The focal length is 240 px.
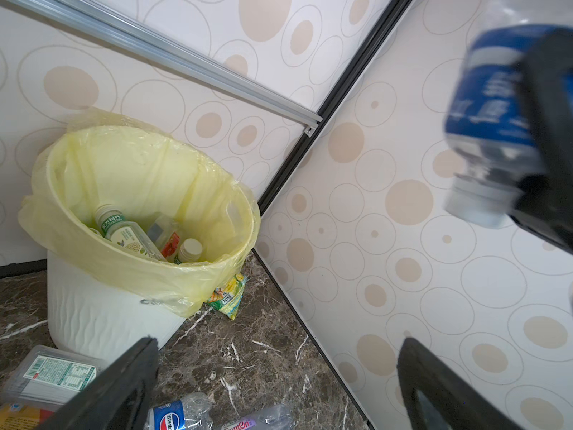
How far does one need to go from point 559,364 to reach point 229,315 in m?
0.665

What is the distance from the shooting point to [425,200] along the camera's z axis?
22.92 inches

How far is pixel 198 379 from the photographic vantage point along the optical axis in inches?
18.19

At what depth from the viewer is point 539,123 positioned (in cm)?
10.6

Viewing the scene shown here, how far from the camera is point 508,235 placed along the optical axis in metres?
0.503

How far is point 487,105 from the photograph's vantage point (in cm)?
12.0

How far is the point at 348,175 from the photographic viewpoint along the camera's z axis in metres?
0.683

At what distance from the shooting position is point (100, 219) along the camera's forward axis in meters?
0.415

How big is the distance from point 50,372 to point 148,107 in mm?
386

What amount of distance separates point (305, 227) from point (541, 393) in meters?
0.599

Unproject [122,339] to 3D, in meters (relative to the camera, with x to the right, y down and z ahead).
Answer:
(-0.231, 0.163, 0.329)

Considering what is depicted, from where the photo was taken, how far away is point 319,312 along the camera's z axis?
0.766 metres

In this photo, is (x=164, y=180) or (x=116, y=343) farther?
(x=164, y=180)

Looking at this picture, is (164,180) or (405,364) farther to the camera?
(164,180)

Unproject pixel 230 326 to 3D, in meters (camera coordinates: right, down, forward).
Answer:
(-0.137, 0.252, 0.575)

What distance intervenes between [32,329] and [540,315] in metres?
0.909

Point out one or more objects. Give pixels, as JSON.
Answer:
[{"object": "white cap", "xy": [476, 208]}]

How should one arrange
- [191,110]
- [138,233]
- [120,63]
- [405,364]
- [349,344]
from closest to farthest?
1. [405,364]
2. [120,63]
3. [138,233]
4. [191,110]
5. [349,344]
